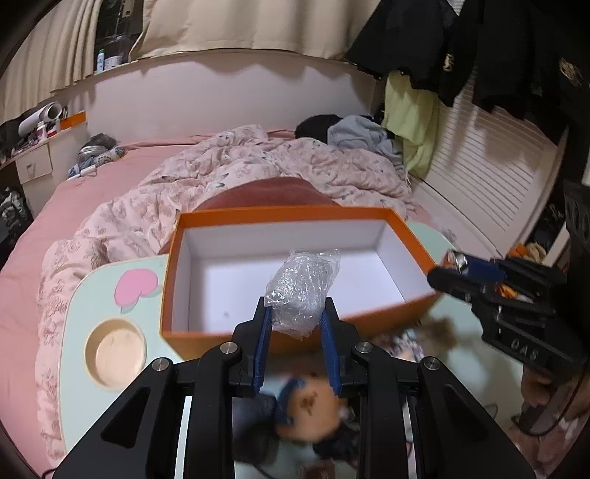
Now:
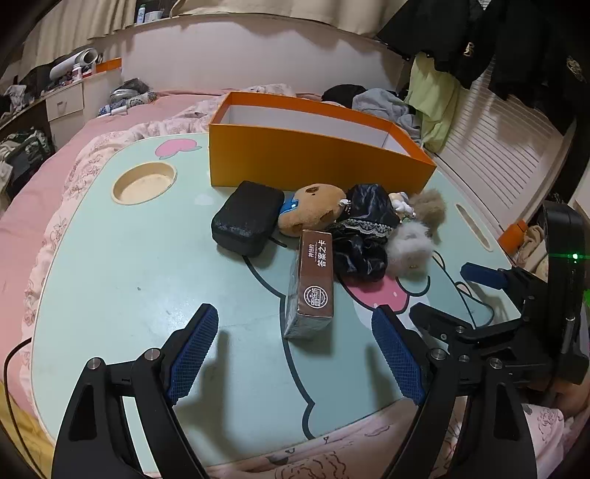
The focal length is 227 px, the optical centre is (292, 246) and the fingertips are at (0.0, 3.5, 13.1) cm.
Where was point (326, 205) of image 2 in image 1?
[328, 427]
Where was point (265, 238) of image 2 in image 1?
[265, 444]
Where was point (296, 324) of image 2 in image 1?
out of view
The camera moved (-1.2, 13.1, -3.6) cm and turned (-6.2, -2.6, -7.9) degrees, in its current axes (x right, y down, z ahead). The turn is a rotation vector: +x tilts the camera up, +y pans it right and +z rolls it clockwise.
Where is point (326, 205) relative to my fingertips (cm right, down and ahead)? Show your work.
In image 1: (328, 427)
Lens distortion: too large to triangulate
Estimated depth ≈ 15.6 cm
Right of the camera = (x − centre x) × depth ÷ focal length = (326 − 292) × 15.6 ÷ 227 = 2.3 cm
Down from the camera = (y − centre y) × depth ÷ focal length = (205 − 246) × 15.6 ÷ 227 = -2.8 cm
Offset = (right, down, depth) − fingertips = (2.3, -2.8, 15.6) − (0.0, 3.5, 13.1) = (2.3, -6.3, 2.5) cm
Would closing now pinch that exact spot? no
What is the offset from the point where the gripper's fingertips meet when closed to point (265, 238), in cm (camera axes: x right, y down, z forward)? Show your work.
In image 1: (265, 444)
Lens distortion: too large to triangulate
Estimated depth ≈ 15.7 cm
Right of the camera = (x − centre x) × depth ÷ focal length = (265 − 292) × 15.7 ÷ 227 = -1.9 cm
Down from the camera = (y − centre y) × depth ÷ focal length = (238 − 246) × 15.7 ÷ 227 = -0.6 cm
Offset = (right, down, depth) − fingertips = (-1.9, -0.6, 15.7) − (0.0, 3.5, 13.1) = (-1.9, -4.1, 2.6) cm
Would closing now pinch that exact spot? no
